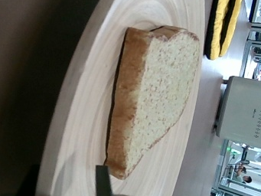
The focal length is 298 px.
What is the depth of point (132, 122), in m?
0.225
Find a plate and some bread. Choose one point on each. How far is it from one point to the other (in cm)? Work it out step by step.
Plate: at (154, 10), depth: about 23.1 cm
Bread: at (151, 96), depth: about 24.2 cm
Gap in the image plane: about 6.8 cm
Depth gap = 24.2 - 23.1 = 1.1 cm
Straight-line distance = sqrt(gap in the image plane^2 + depth gap^2) = sqrt(6.8^2 + 1.1^2) = 6.9 cm
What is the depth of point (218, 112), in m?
1.164
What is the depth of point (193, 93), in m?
0.366
